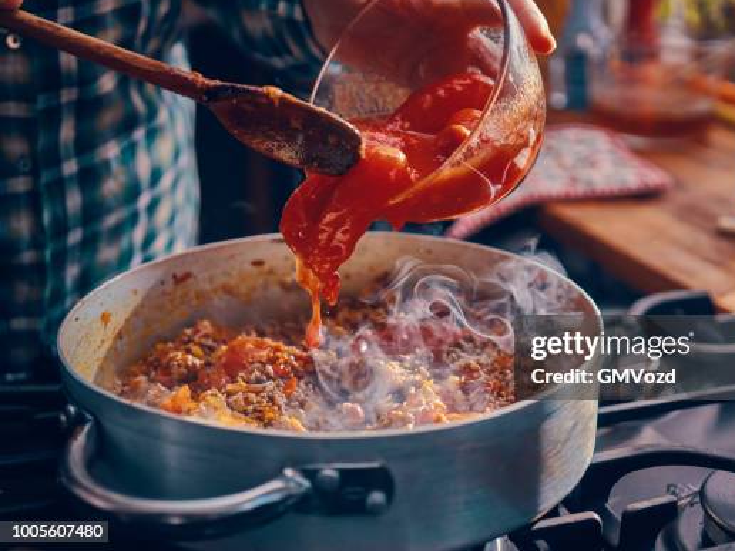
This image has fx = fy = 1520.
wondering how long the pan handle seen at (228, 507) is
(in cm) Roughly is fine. About 15 centimetres.
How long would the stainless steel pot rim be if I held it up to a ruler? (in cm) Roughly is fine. About 25 centimetres.
